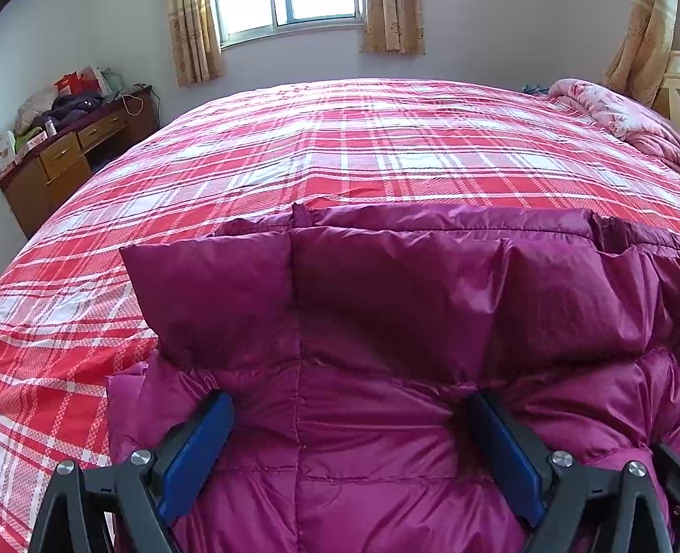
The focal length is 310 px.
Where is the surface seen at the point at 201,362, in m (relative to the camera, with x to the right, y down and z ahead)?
(-0.055, 0.033, 0.108)

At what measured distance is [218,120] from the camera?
0.605 meters

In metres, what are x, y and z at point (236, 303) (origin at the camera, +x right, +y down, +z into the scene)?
(-0.037, 0.009, 0.104)

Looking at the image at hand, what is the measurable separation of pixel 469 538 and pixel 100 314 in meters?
0.250

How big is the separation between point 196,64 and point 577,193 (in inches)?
84.49

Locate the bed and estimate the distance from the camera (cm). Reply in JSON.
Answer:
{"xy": [297, 153], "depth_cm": 33.4}

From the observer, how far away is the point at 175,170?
1.223ft

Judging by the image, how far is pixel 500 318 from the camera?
0.312 ft

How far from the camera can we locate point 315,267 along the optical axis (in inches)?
4.13

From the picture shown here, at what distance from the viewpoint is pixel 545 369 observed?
0.295 feet

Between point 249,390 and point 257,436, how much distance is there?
0.058ft

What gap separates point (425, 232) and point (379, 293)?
2.8cm

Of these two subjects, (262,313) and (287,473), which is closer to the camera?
(287,473)

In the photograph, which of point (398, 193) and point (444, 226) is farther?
point (398, 193)

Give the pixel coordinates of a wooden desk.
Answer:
(63, 163)

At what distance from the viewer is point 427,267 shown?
0.097m

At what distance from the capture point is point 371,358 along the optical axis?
0.341ft

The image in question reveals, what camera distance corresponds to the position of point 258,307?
0.106 metres
